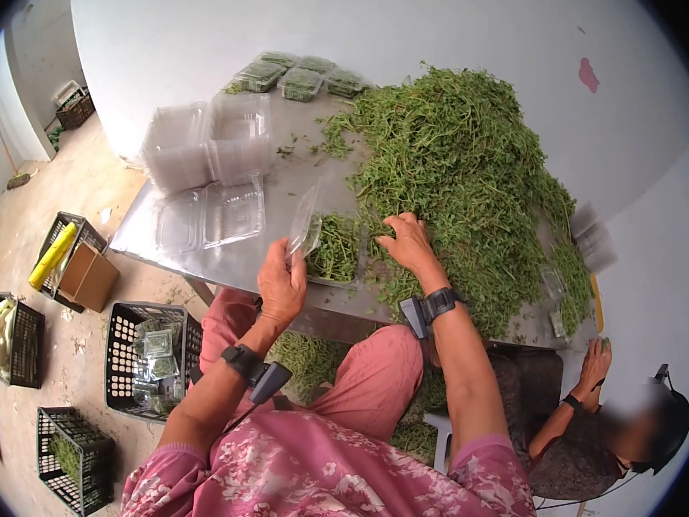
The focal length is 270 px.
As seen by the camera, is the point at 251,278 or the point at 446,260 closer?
the point at 251,278

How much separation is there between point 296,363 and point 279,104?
39.40 inches

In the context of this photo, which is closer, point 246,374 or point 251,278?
point 246,374

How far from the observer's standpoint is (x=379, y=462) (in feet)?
0.772

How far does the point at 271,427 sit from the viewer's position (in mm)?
277

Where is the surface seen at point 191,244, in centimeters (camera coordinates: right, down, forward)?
(-26.2, -2.6, 39.9)

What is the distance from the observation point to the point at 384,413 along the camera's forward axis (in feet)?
1.272

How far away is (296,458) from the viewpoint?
0.221m

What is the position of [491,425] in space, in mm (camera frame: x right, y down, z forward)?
(177, 194, 232)

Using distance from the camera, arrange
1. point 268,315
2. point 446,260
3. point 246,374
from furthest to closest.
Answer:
point 446,260, point 268,315, point 246,374

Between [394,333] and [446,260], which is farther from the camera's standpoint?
[446,260]

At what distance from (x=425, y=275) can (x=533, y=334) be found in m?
0.410

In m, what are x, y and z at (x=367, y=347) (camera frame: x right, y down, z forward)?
(0.042, 0.157, 0.450)

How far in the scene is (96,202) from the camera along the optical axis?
45.66 inches

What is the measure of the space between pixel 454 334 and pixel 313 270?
0.782ft

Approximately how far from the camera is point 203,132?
1.181 ft

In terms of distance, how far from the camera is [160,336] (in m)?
0.850

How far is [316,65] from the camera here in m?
0.683

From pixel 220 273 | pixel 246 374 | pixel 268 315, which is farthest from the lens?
pixel 220 273

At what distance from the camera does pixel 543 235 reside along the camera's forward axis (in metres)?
0.703

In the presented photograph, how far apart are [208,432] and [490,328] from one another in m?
0.532

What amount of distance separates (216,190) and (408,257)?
0.377 meters

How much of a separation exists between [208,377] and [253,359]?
70mm
